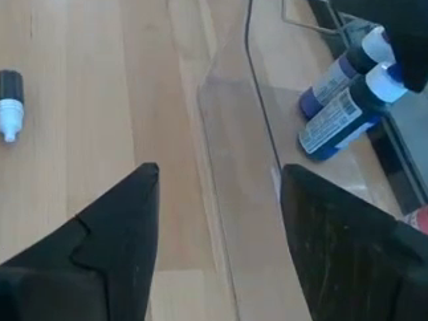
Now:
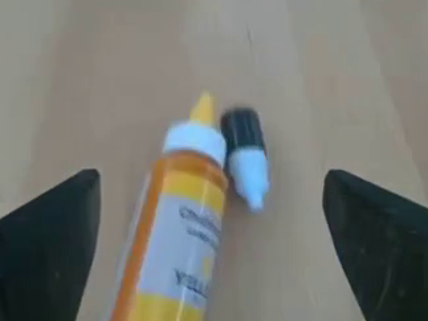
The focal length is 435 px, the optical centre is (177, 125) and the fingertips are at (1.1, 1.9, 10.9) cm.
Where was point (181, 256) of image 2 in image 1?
out of view
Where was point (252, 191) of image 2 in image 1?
[8, 128]
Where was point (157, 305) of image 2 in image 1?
out of view
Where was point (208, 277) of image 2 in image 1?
out of view
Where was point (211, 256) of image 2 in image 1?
out of view
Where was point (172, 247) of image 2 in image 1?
out of view
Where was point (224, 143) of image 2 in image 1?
out of view
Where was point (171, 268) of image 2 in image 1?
out of view
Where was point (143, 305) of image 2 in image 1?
out of view
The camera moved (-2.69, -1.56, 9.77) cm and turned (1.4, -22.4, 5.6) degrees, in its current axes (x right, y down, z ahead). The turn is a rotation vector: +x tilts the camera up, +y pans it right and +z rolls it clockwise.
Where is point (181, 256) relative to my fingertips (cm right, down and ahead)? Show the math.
In image 1: out of view, so can't triangulate
Depth ≈ 15.4 cm
Right of the camera = (x - centre x) * depth / focal length = (181 - 177) * 15.4 / 435 = 0.1 cm
Down from the camera = (y - centre y) * depth / focal length = (256 - 125) * 15.4 / 435 = 4.6 cm
From the fingertips = (right, down, depth) - fingertips = (0.1, 4.6, 15.4) - (1.1, 1.9, 10.9) = (-1.0, 2.7, 4.5) cm
Would closing now pinch that exact spot? no
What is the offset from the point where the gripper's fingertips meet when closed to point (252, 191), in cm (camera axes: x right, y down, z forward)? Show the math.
In image 1: (8, 128)
Lens distortion: small
Without the rotation = (8, 128) rotated by (-1.4, 22.4, -5.6) degrees = (187, 146)
Disparity in x = 187 - 252 = -65 px
Pixels from centre = 187 - 177 = 10 px
Depth = (focal length * move right - pixels from centre * move ahead) / disparity = (435 * (-2.69) - 10 * 9.77) / (-65) = (-1170.15 - 97.7) / (-65) = -1267.85 / (-65) = 19.5 cm
Right of the camera = (x - centre x) * depth / focal length = (252 - 177) * 19.5 / 435 = 3.4 cm
Down from the camera = (y - centre y) * depth / focal length = (191 - 125) * 19.5 / 435 = 3.0 cm
From the fingertips = (right, down, depth) - fingertips = (3.4, 3.0, 19.5) - (1.1, 1.9, 10.9) = (2.3, 1.1, 8.6) cm
Would closing now pinch that exact spot? no
